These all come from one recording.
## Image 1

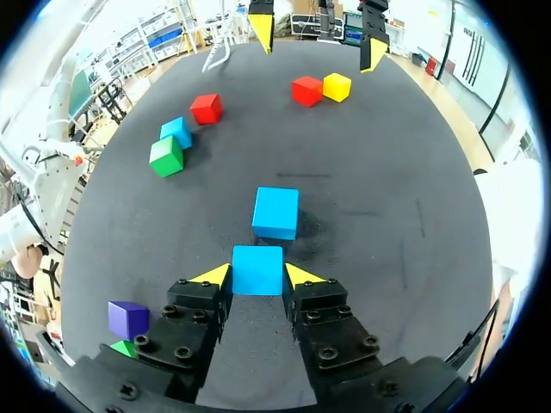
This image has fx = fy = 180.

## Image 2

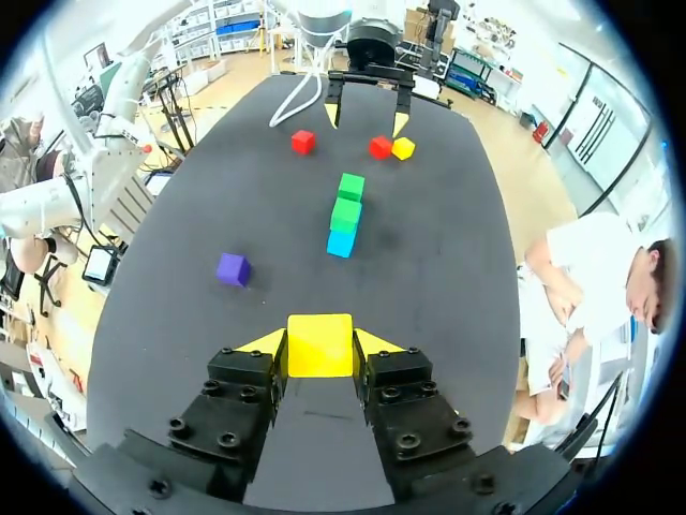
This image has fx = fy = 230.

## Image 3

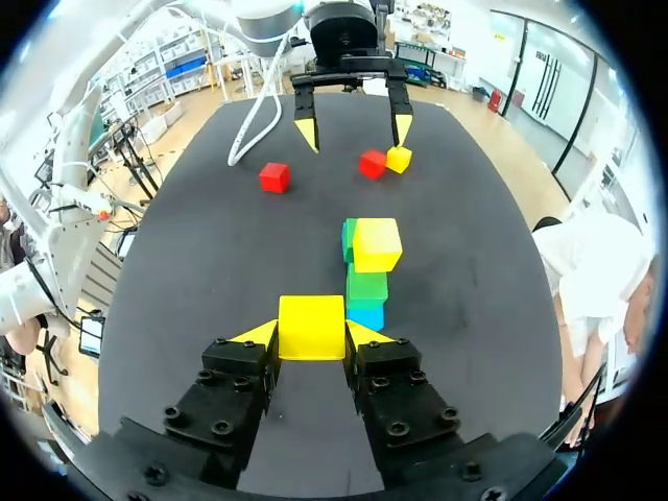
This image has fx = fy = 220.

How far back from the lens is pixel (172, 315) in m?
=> 0.205
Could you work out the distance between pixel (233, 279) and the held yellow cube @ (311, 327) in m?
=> 0.166
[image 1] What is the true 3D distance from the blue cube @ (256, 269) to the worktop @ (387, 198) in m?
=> 0.137
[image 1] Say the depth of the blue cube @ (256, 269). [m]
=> 0.098
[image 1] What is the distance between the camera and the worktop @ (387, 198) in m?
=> 0.145
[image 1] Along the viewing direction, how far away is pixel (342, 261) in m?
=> 0.127
